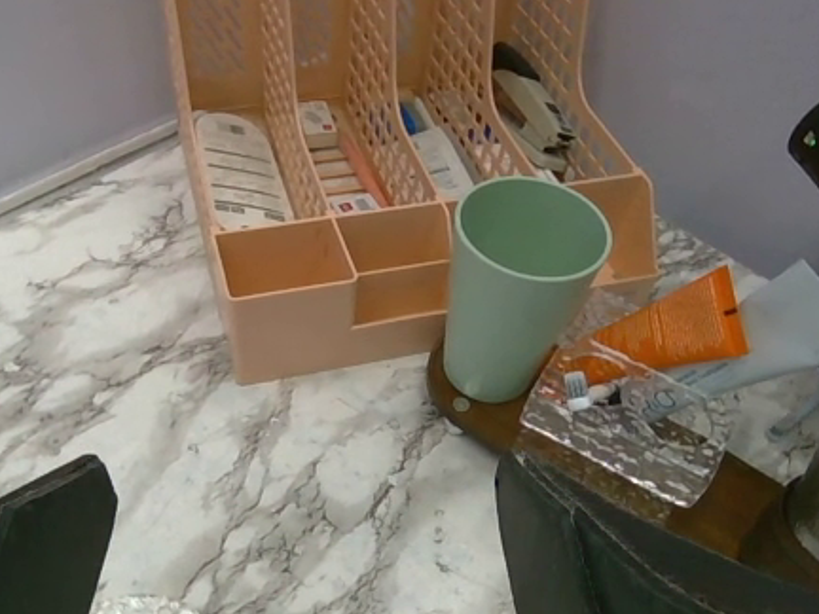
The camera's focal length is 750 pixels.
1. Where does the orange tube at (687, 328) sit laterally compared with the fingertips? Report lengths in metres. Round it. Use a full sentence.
Lining my fingers up with the orange tube at (687, 328) takes a sideways move of 0.19 metres right.
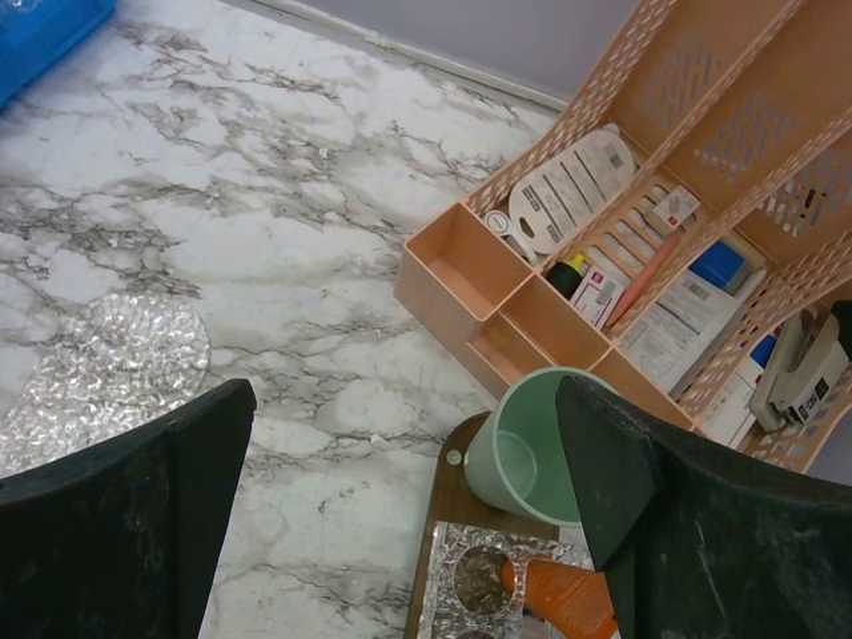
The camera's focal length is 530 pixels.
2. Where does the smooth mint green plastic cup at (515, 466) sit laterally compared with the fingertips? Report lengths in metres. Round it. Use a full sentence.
Lining my fingers up with the smooth mint green plastic cup at (515, 466) takes a sideways move of 0.08 metres right.
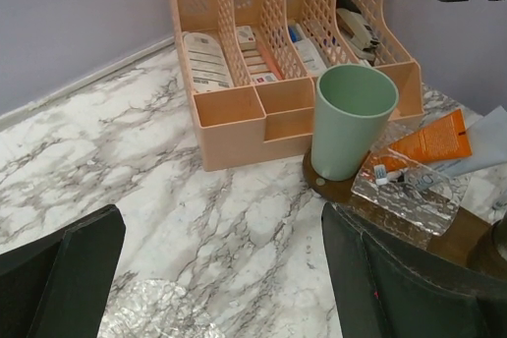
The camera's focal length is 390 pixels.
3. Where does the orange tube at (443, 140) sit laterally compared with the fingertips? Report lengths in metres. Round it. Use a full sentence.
Lining my fingers up with the orange tube at (443, 140) takes a sideways move of 0.21 metres right.
